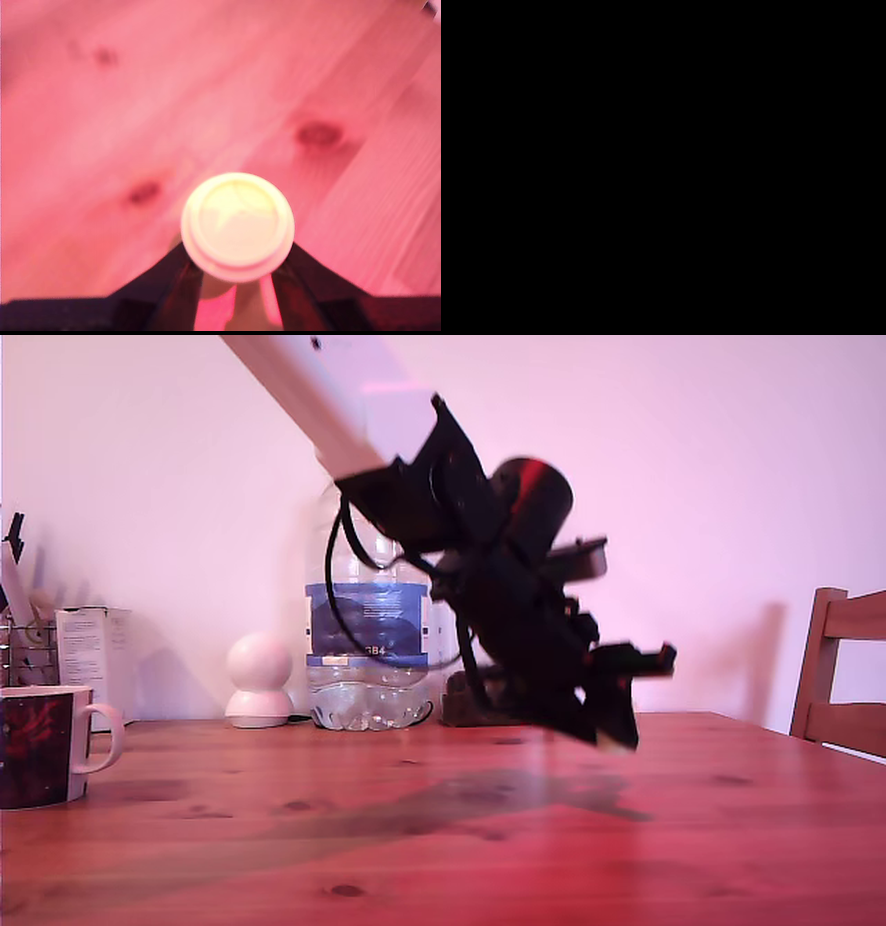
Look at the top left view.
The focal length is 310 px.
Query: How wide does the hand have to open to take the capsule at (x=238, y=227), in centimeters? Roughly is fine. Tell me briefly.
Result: The span of the capsule at (x=238, y=227) from edge to edge is 3 centimeters.
